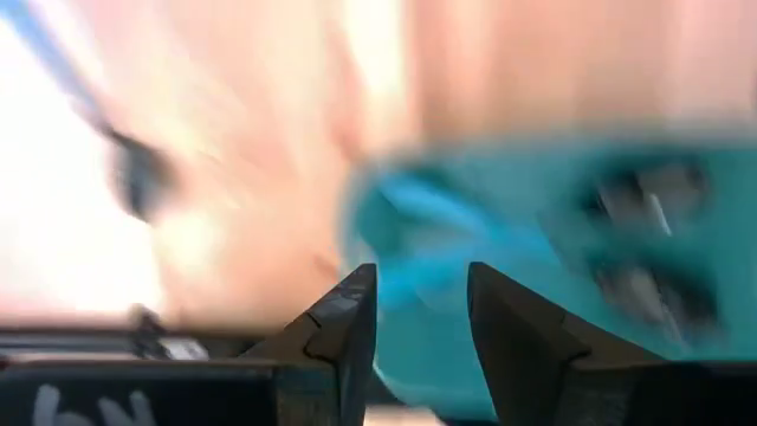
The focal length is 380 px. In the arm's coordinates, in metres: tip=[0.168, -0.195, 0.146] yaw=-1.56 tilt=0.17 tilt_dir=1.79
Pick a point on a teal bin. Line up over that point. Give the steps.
Teal bin: pixel (568, 237)
Going straight down, the gripper lands at: (438, 156)
Offset right in the image ≈ 0.090 m
Offset up in the image ≈ -0.051 m
Image right, in the arm's axes = (cos(yaw), sin(yaw)) = (cos(-1.56), sin(-1.56)) = (0.011, -1.000)
Image up, in the arm's axes = (-sin(yaw), cos(yaw)) = (1.000, 0.011)
Move = offset right × image right + offset up × image up = 0.090 × (0.011, -1.000) + (-0.051) × (1.000, 0.011) = (-0.050, -0.091) m
New position = tip + move = (0.168, -0.195) + (-0.050, -0.091) = (0.118, -0.286) m
Length of the move = √((-0.050)² + (-0.091)²) = 0.104 m
Lined up before the move (within 0.02 m)? 0.104 ≥ 0.02, so no
